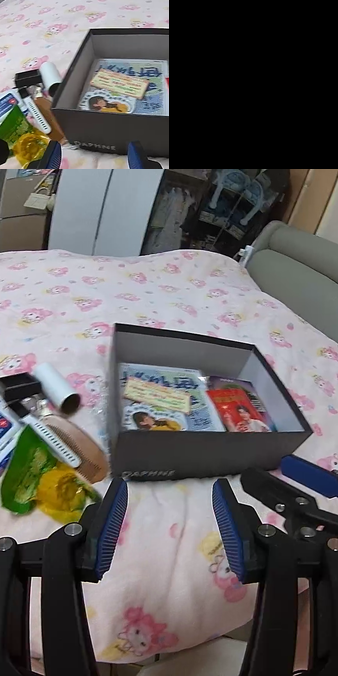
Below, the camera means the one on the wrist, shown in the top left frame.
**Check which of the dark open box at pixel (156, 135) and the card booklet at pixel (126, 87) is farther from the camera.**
The card booklet is farther.

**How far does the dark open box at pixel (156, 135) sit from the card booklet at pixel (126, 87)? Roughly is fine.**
Roughly 0.13 m.

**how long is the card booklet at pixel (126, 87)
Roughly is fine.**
It comes to about 0.11 m.

